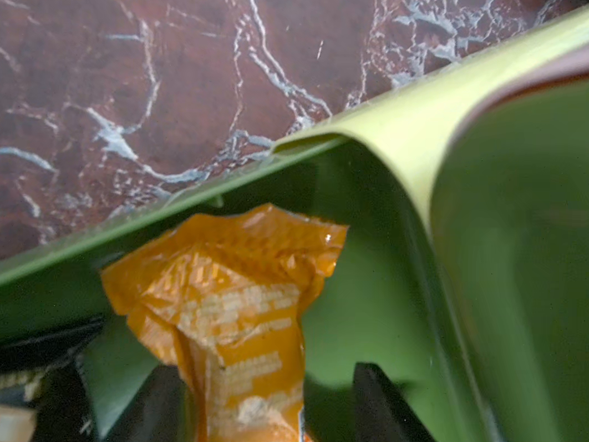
Operator: If the black packet at [28, 372] is towed to the right on screen, is it being pulled toward the orange packet at [212, 293]?
Robot: Yes
Operator: If this photo were flipped left-to-right, on which side would the black packet at [28, 372] appear, right or left?
Robot: Right
